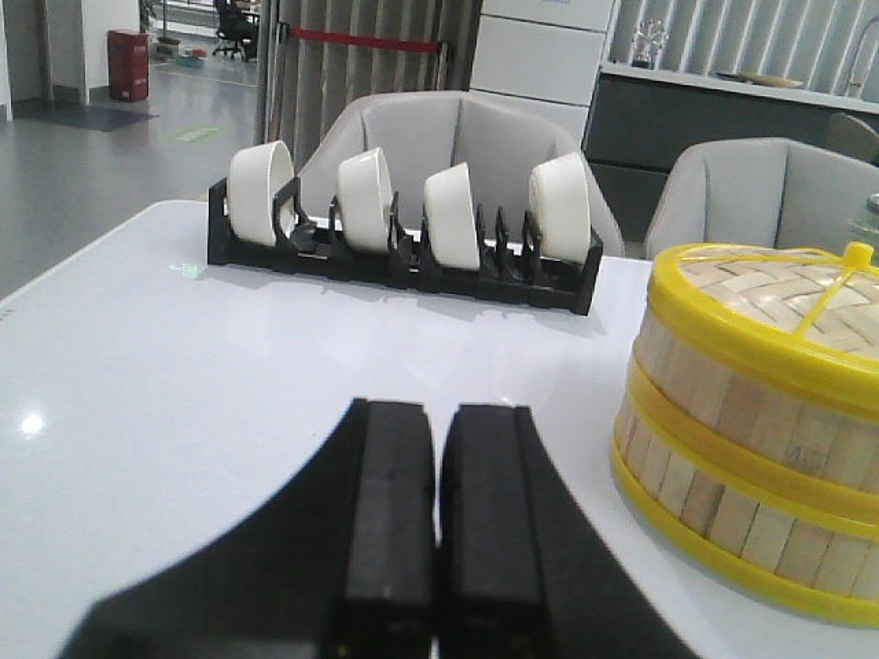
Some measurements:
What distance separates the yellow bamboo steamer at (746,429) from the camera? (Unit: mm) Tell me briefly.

About 353 mm.

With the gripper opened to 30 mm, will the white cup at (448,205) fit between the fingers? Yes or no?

No.

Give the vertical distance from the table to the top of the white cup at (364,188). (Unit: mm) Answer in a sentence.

Its top is 120 mm up.

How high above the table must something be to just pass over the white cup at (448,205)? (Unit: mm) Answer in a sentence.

It reaches 119 mm.

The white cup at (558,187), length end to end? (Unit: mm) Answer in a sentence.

I'd say 106 mm.

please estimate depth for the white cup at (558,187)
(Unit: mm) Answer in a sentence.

That's 685 mm.

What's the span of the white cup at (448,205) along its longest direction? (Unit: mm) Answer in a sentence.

I make the white cup at (448,205) about 103 mm.

